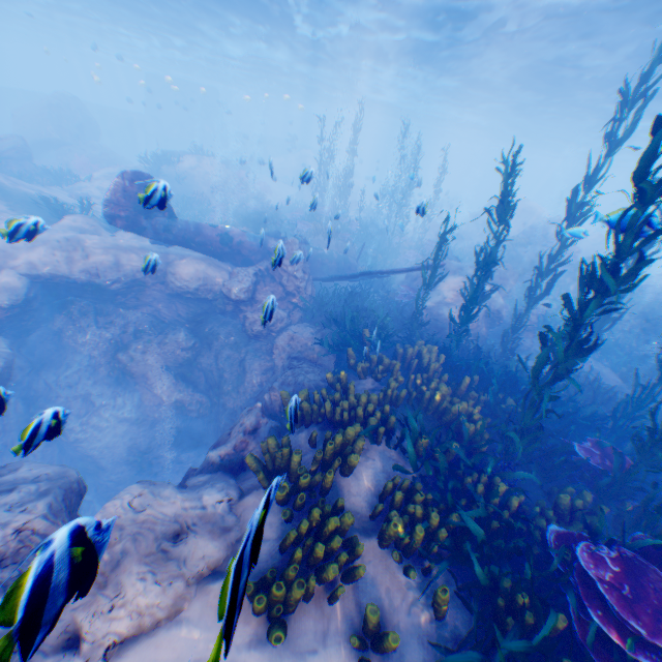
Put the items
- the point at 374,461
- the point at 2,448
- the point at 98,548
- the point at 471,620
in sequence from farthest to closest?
the point at 2,448, the point at 374,461, the point at 471,620, the point at 98,548

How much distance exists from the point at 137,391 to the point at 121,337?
7.07 feet

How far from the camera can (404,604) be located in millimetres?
4016

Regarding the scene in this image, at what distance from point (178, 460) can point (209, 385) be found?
14.1 feet

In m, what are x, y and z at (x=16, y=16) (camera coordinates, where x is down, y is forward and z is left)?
(-35.06, 36.84, 35.06)

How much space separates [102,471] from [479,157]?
3519 inches

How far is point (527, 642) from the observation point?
3279 mm

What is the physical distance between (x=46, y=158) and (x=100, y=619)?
122 feet

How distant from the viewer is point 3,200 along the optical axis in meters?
13.4

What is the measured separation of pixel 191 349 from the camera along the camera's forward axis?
12.1 meters

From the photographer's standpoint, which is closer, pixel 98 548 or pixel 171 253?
pixel 98 548

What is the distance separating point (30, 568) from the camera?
1759 millimetres

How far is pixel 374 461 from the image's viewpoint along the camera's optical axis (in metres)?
5.61

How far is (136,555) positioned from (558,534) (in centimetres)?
537

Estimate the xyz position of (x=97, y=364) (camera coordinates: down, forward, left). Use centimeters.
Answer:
(126, 1240, 874)

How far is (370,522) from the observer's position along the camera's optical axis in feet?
15.6

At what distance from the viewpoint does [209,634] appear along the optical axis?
3477 millimetres

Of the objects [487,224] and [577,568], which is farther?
[487,224]

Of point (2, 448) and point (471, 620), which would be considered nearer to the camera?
point (471, 620)

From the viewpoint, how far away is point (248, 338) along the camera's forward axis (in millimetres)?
11875

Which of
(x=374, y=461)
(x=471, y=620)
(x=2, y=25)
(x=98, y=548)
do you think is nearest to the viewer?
(x=98, y=548)

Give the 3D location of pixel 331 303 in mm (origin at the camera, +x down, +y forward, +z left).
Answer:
(-1033, 12477, -19)

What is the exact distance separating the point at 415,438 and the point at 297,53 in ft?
114
